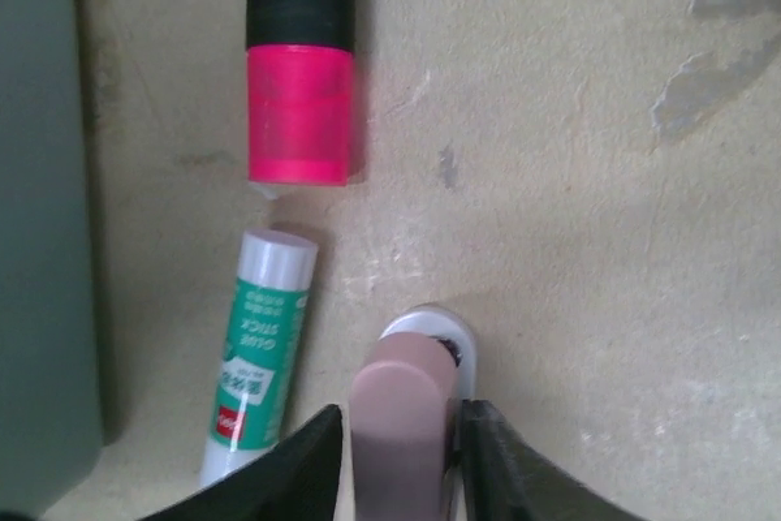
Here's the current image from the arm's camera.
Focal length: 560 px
Which direction should the gripper move sideways to give the pink-capped tube at pixel (x=297, y=111) a wide berth? right
Horizontally, is the gripper to the left or right of the glue stick at pixel (x=262, y=352) in the frame? right
In the image, to move the pink-capped tube at pixel (x=297, y=111) to the glue stick at pixel (x=262, y=352), is the direction down or up? down
